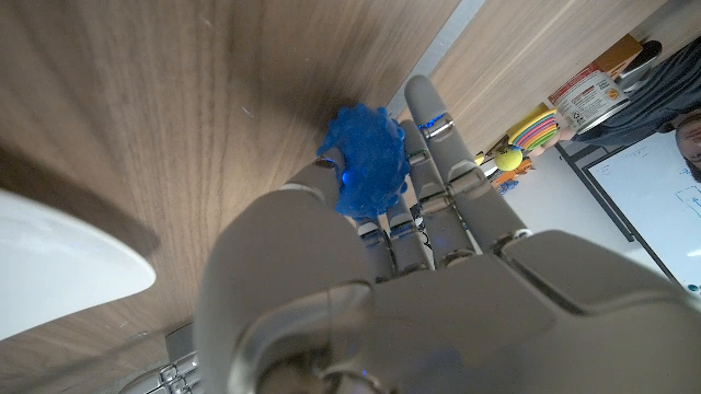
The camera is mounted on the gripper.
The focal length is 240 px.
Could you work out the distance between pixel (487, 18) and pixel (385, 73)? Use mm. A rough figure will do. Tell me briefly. 68 mm
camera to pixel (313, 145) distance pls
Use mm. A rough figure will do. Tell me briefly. Roughly 172 mm from the viewpoint.
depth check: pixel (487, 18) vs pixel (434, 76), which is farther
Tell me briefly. Probably pixel (434, 76).
